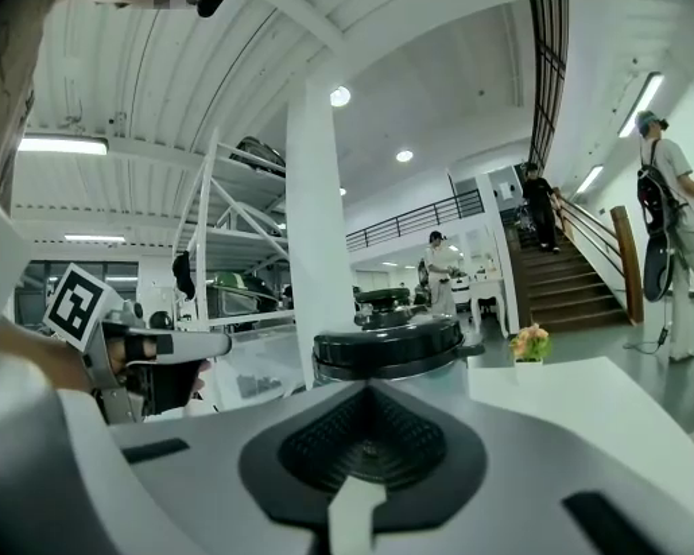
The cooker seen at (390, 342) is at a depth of 0.7 feet.
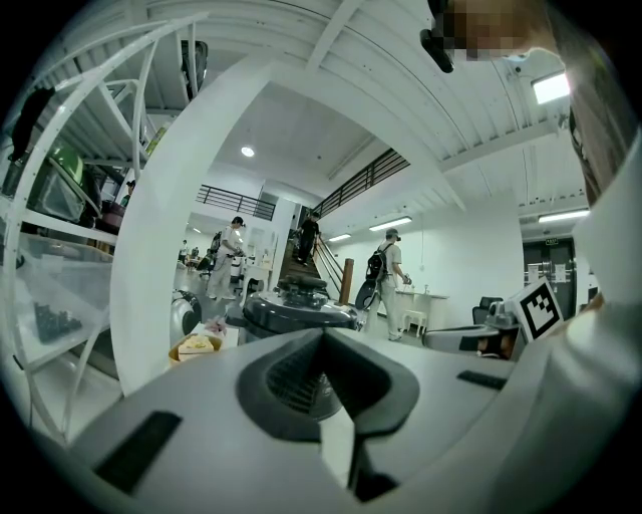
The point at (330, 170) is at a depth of 21.1 feet.
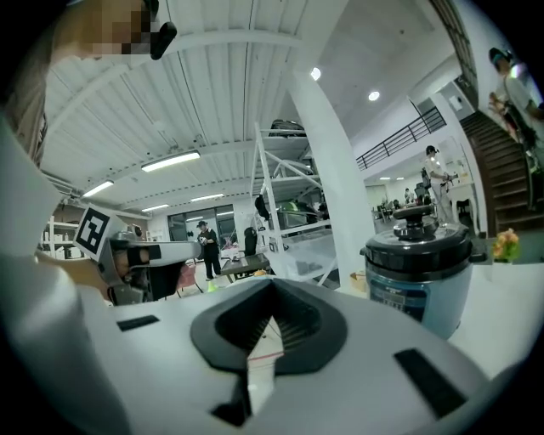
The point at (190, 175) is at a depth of 10.6 feet.
